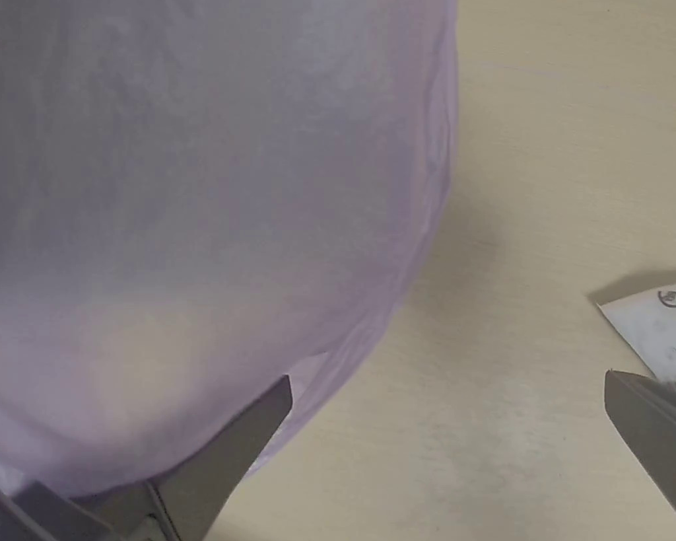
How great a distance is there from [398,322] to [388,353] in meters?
0.022

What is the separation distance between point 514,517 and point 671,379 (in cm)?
14.2

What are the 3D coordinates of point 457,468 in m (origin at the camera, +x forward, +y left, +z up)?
(0.214, -0.073, -0.138)

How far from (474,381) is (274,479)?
0.170 meters

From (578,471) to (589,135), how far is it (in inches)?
9.83

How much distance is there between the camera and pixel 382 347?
24.1 cm

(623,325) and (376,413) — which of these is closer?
(623,325)

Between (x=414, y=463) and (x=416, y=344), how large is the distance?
84 millimetres

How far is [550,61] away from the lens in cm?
21.2

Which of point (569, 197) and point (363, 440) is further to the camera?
point (363, 440)

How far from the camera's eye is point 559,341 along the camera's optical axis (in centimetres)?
19.8

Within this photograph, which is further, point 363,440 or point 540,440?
point 363,440

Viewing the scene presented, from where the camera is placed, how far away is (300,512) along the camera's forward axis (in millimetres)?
249

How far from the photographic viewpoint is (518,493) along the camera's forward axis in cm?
19.8

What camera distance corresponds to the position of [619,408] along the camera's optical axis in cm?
7.3

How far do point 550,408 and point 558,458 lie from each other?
0.037m

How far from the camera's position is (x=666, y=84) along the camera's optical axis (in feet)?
0.566

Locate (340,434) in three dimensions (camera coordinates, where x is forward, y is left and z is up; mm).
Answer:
(244, 3, -117)

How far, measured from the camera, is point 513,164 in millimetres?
219

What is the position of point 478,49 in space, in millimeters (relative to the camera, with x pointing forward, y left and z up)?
(235, -111, 187)

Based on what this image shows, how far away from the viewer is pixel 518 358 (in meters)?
0.207
